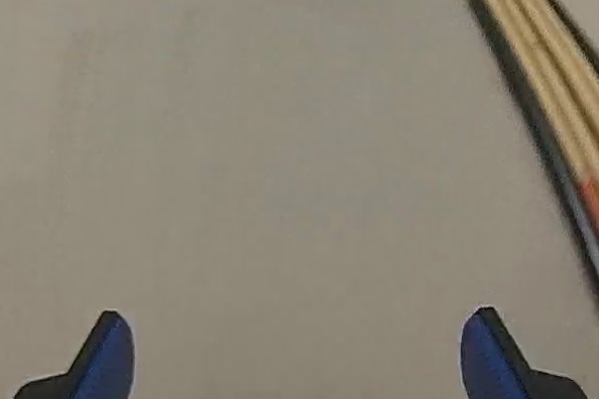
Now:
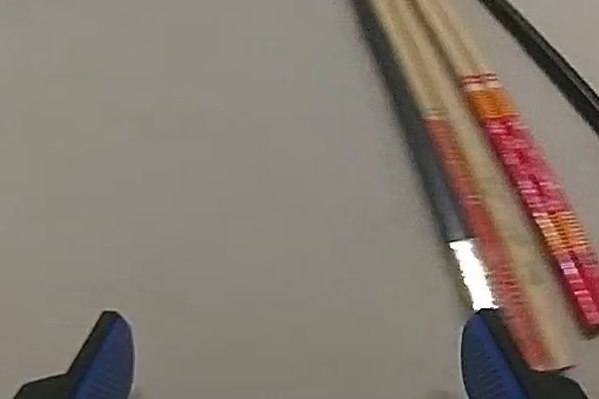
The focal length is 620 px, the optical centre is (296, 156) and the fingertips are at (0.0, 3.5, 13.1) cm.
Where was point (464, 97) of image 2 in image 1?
out of view
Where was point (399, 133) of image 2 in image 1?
[547, 192]
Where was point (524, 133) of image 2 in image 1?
out of view
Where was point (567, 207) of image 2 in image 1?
out of view
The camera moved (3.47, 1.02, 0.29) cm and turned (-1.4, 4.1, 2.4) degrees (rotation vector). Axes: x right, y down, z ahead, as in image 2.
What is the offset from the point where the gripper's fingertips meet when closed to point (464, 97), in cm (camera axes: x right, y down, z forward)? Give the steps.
In image 1: out of view, so can't triangulate
Depth by eye: about 18.7 cm
Right of the camera = (x - centre x) * depth / focal length = (464 - 296) * 18.7 / 620 = 5.1 cm
Down from the camera = (y - centre y) * depth / focal length = (97 - 156) * 18.7 / 620 = -1.8 cm
Offset = (right, down, depth) - fingertips = (5.1, -1.8, 18.7) - (0.0, 3.5, 13.1) = (5.1, -5.3, 5.6) cm
Between the fingers? no
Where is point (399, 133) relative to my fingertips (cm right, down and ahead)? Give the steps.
In image 1: (547, 192)
Lens distortion: too large to triangulate
Depth by eye: about 17.7 cm
Right of the camera = (x - centre x) * depth / focal length = (399 - 296) * 17.7 / 620 = 2.9 cm
Down from the camera = (y - centre y) * depth / focal length = (133 - 156) * 17.7 / 620 = -0.7 cm
Offset = (right, down, depth) - fingertips = (2.9, -0.7, 17.7) - (0.0, 3.5, 13.1) = (2.9, -4.2, 4.6) cm
Between the fingers? no
